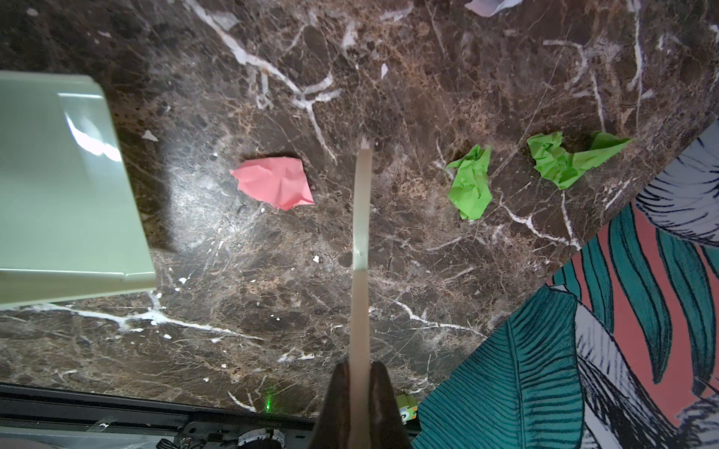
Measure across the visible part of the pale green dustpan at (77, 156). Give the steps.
Physical size ≈ 14.0 cm
Edge pixels: (77, 75), (77, 298)
Size in pixels = 298 - 75 = 223 px
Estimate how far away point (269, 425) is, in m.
0.338
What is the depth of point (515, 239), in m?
0.304
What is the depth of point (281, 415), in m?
0.349
